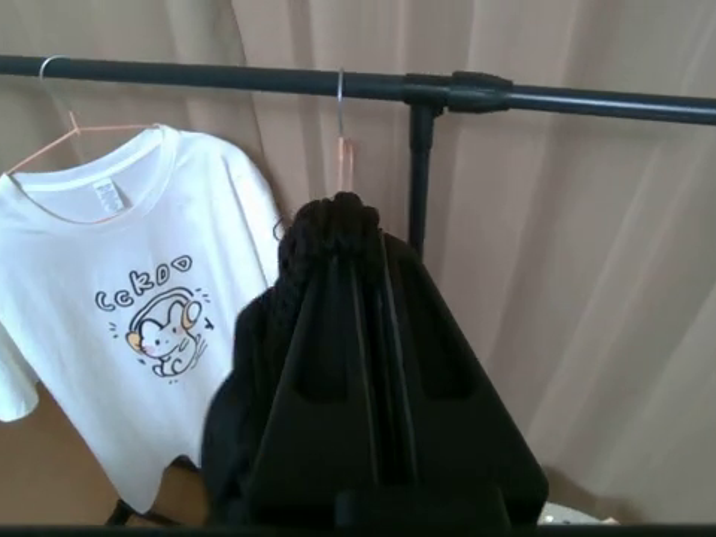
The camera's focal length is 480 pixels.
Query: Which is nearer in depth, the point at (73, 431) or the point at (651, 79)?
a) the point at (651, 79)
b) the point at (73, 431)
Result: a)
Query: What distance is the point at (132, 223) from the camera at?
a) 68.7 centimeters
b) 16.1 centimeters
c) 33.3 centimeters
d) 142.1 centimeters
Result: a)
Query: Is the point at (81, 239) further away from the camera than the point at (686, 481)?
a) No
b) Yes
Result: a)
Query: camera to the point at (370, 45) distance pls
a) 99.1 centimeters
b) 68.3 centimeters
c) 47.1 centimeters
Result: b)
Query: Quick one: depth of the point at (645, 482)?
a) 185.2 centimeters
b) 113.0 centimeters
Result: b)
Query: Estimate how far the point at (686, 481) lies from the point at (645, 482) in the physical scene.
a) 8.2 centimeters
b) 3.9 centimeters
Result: a)
